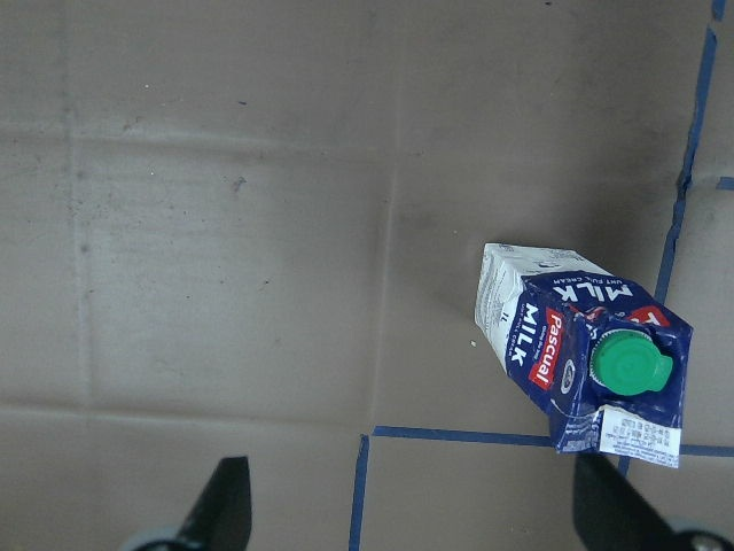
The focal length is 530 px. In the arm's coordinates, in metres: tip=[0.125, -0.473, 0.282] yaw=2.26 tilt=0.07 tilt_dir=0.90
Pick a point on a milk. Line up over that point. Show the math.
Milk: at (579, 357)
Where the gripper would land: (381, 289)
Error right in the picture ~ 0.090 m
Error up in the picture ~ 0.001 m
Picture right, in the arm's axes = (cos(yaw), sin(yaw)) = (cos(2.26), sin(2.26)) = (-0.636, 0.772)
Picture up, in the arm's axes = (-sin(yaw), cos(yaw)) = (-0.772, -0.636)
Move = error right * picture right + error up * picture up = 0.090 * (-0.636, 0.772) + 0.001 * (-0.772, -0.636) = (-0.058, 0.069) m
Target = tip + move = (0.125, -0.473) + (-0.058, 0.069) = (0.067, -0.404) m
Length of the move = sqrt((-0.058)**2 + 0.069**2) = 0.090 m
Lined up to begin with (within 0.02 m)? 0.090 >= 0.02, so no
